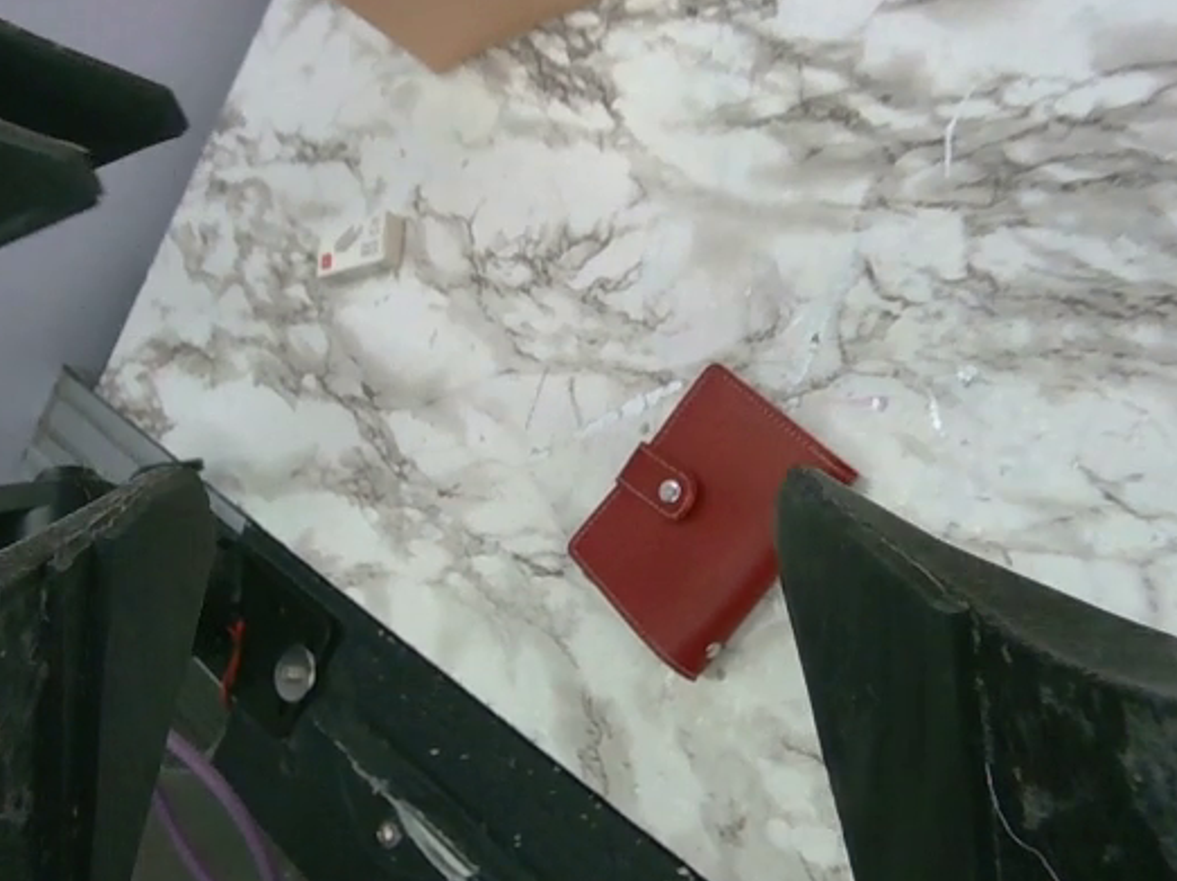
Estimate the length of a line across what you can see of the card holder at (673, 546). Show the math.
True size ≈ 10.4 cm
Opposite edges: (624, 618), (783, 416)
Apparent size = √((783 − 624)² + (618 − 416)²) = 257 px
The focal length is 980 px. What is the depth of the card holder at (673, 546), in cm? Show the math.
Depth = focal length × true size ÷ apparent size = 980 × 10.4 ÷ 257 = 39.7 cm
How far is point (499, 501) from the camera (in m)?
0.476
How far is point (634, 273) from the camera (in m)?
0.464
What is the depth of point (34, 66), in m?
0.250
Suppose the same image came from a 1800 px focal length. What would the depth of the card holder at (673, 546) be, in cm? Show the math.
Depth = focal length × true size ÷ apparent size = 1800 × 10.4 ÷ 257 = 72.8 cm
